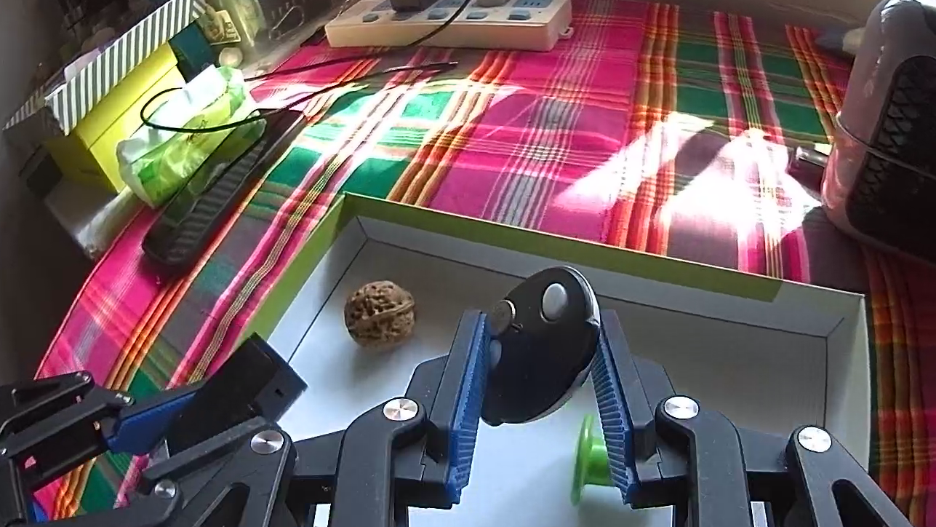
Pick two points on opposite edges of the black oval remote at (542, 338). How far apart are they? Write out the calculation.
Real size ~ 3.9 cm
Opposite edges: (537, 418), (548, 268)
Apparent size = sqrt((548 - 537)**2 + (418 - 268)**2) = 150 px
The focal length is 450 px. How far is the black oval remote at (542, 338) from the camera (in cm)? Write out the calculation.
Distance = focal length * real size / apparent size = 450 * 3.9 / 150 = 11.7 cm
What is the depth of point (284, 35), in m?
0.478
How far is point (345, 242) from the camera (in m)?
0.214
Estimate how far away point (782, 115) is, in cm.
28.0
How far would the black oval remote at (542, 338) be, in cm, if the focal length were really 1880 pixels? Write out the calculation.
Distance = focal length * real size / apparent size = 1880 * 3.9 / 150 = 48.9 cm
